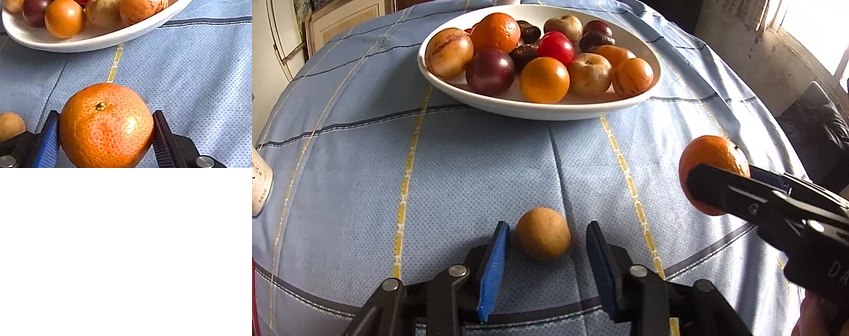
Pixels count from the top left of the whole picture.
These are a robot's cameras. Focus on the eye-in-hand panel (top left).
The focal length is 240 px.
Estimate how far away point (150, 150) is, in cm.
15.0
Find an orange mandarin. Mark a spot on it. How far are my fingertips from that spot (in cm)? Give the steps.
Where the fingertips would meet: at (109, 122), depth ≈ 12.9 cm
Orange mandarin: at (106, 128), depth ≈ 10.1 cm
Forward = object depth - fingertip depth = 10.1 - 12.9 = -2.8 cm
Right of the fingertips ≈ -0.2 cm
Down from the fingertips ≈ -0.5 cm
Distance = sqrt(forward^2 + right^2 + down^2) = sqrt((-2.8)^2 + (-0.2)^2 + (-0.5)^2) = 2.9 cm
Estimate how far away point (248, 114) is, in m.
0.14
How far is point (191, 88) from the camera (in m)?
0.17
